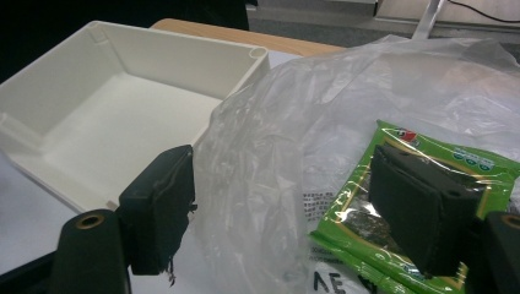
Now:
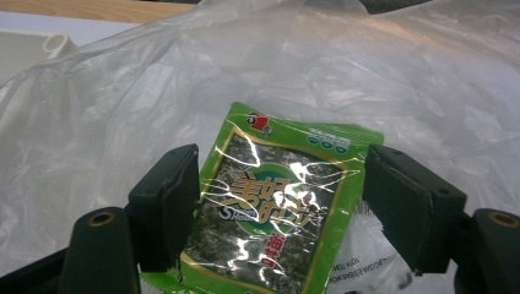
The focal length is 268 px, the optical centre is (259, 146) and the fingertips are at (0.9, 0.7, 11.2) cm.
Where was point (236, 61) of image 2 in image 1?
[390, 87]
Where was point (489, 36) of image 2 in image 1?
out of view
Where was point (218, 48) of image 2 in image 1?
[386, 73]
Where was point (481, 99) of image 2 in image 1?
out of view
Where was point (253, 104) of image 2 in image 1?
[394, 123]
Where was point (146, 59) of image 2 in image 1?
[356, 70]
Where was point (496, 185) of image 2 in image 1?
out of view
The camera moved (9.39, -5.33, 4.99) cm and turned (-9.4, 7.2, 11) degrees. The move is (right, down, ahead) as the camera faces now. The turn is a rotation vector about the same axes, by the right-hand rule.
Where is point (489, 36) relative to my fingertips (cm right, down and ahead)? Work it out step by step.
In image 1: out of view, so can't triangulate
Depth by eye ≈ 13.9 cm
Right of the camera ≈ 12.1 cm
Down from the camera ≈ -5.8 cm
Offset = (right, down, depth) - fingertips = (12.1, -5.8, 13.9) - (0.9, 0.7, 11.2) = (11.2, -6.5, 2.7) cm
Would closing now pinch that exact spot? no
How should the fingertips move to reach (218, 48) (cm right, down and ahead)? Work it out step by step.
In image 1: (386, 73)
Lens distortion: small
Corrected for the turn = (386, 73) rotated by (9.4, -7.2, -11) degrees = (333, 7)
Parallax in x = 333 - 218 = 115 px
Pixels from centre = 333 - 259 = 74 px
Depth = (focal length * move right - pixels from centre * move ahead) / parallax = (268 * 9.39 - 74 * 4.99) / 115 = (2516.52 - 369.26) / 115 = 2147.26 / 115 = 18.7 cm
Right of the camera = (x - centre x) * depth / focal length = (218 - 259) * 18.7 / 268 = -2.9 cm
Down from the camera = (y - centre y) * depth / focal length = (48 - 146) * 18.7 / 268 = -6.8 cm
Offset = (right, down, depth) - fingertips = (-2.9, -6.8, 18.7) - (0.9, 0.7, 11.2) = (-3.8, -7.5, 7.5) cm
Would closing now pinch that exact spot? no
